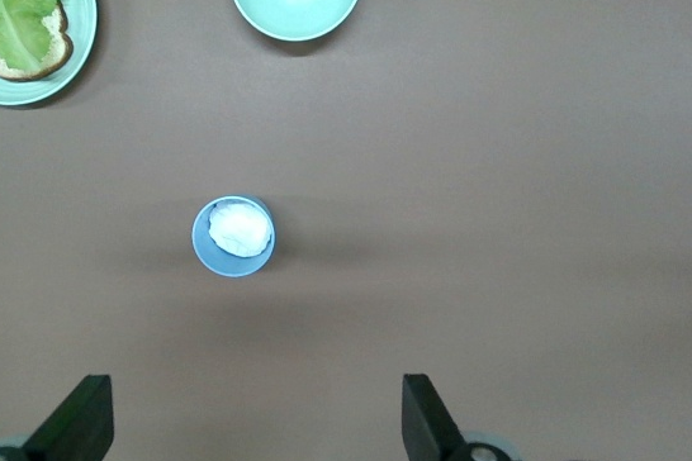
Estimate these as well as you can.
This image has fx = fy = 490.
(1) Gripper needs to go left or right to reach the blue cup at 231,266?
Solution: left
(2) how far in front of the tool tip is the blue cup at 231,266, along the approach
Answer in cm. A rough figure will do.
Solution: 38 cm
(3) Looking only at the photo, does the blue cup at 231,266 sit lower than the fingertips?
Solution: no
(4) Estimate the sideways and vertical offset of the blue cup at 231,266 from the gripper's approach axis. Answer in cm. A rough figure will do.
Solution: left: 6 cm, down: 5 cm
